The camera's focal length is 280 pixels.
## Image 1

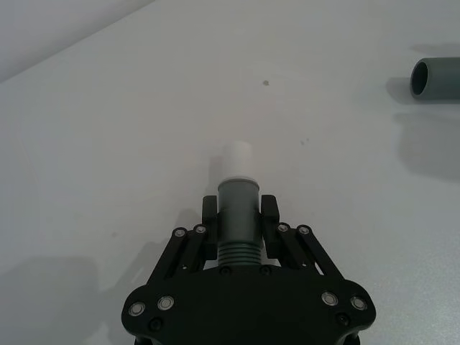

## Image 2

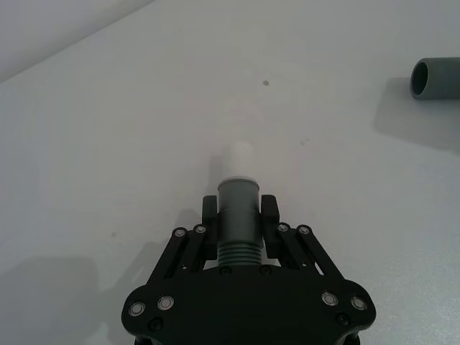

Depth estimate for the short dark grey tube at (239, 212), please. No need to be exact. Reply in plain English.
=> The estimated depth of the short dark grey tube at (239, 212) from the camera is 16 cm.
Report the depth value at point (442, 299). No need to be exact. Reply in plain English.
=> The camera is separated from point (442, 299) by 16 cm.
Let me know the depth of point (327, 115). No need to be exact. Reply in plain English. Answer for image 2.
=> Looking through the camera, point (327, 115) is about 22 cm away.
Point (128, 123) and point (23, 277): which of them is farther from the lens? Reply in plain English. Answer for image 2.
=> Given point (128, 123) and point (23, 277), the farther one from the lens is point (128, 123).
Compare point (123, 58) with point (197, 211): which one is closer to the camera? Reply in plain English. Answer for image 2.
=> Point (123, 58) and point (197, 211) differ in depth, and the closer of them is point (197, 211).
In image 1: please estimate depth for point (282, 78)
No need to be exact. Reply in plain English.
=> The depth of point (282, 78) is 24 cm.
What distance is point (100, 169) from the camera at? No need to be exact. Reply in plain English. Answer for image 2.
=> The z-distance from the camera to point (100, 169) is 21 cm.
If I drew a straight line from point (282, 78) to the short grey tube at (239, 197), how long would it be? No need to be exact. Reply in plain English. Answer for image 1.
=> Measured in 3D, the distance from point (282, 78) to the short grey tube at (239, 197) is 13 cm.
